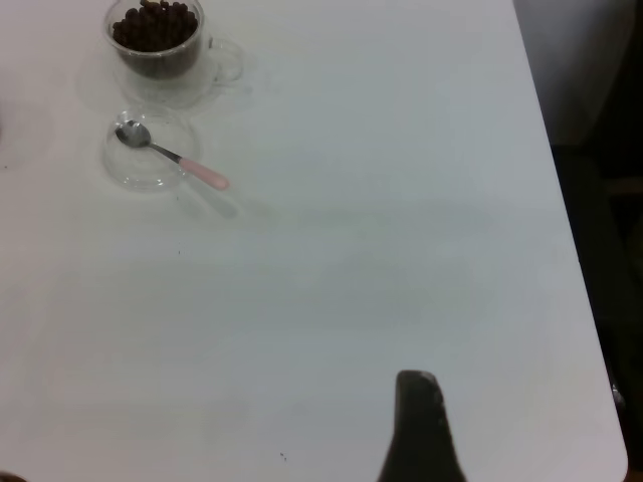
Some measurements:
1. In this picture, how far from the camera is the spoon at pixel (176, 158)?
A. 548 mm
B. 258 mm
A. 548 mm
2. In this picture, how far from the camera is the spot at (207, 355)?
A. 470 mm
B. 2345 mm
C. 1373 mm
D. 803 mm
A. 470 mm
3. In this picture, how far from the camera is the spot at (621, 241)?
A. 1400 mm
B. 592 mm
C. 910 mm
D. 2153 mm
C. 910 mm
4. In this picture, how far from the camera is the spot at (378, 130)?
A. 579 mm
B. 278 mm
A. 579 mm
